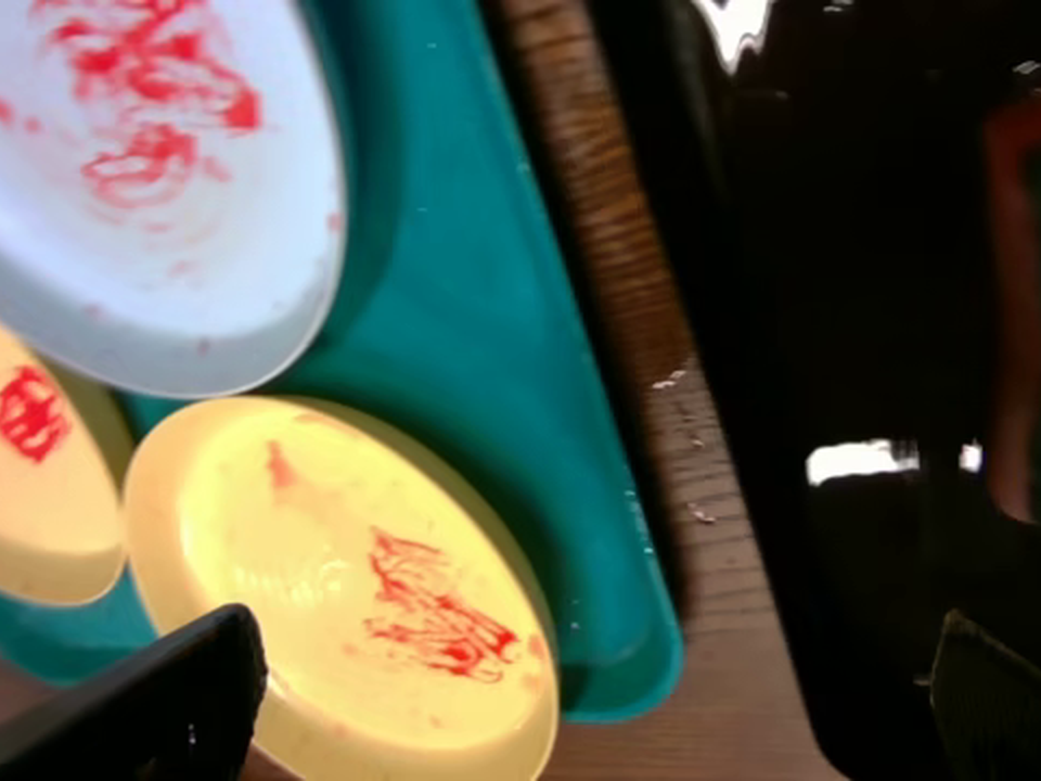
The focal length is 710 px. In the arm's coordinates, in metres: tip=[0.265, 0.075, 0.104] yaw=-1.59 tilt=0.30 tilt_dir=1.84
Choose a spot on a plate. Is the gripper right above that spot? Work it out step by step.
Plate: pixel (300, 513)
Where the gripper would land: (712, 330)
Gap right in the picture: about -0.146 m
Gap up in the picture: about -0.094 m
Picture right, in the arm's axes = (cos(yaw), sin(yaw)) = (cos(-1.59), sin(-1.59)) = (-0.019, -1.000)
Picture up, in the arm's axes = (-sin(yaw), cos(yaw)) = (1.000, -0.019)
Move = gap right * picture right + gap up * picture up = -0.146 * (-0.019, -1.000) + (-0.094) * (1.000, -0.019) = (-0.091, 0.148) m
Goal = tip + move = (0.265, 0.075) + (-0.091, 0.148) = (0.174, 0.223) m
Length of the move = sqrt((-0.091)^2 + 0.148^2) = 0.174 m
Lined up (within 0.02 m)? 0.174 >= 0.02, so no
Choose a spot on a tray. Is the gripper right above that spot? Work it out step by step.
Tray: pixel (450, 350)
Where the gripper would land: (712, 330)
Gap right in the picture: about -0.079 m
Gap up in the picture: about -0.019 m
Picture right, in the arm's axes = (cos(yaw), sin(yaw)) = (cos(-1.59), sin(-1.59)) = (-0.019, -1.000)
Picture up, in the arm's axes = (-sin(yaw), cos(yaw)) = (1.000, -0.019)
Move = gap right * picture right + gap up * picture up = -0.079 * (-0.019, -1.000) + (-0.019) * (1.000, -0.019) = (-0.017, 0.079) m
Goal = tip + move = (0.265, 0.075) + (-0.017, 0.079) = (0.248, 0.154) m
Length of the move = sqrt((-0.017)^2 + 0.079^2) = 0.081 m
Lined up (within 0.02 m)? 0.081 >= 0.02, so no
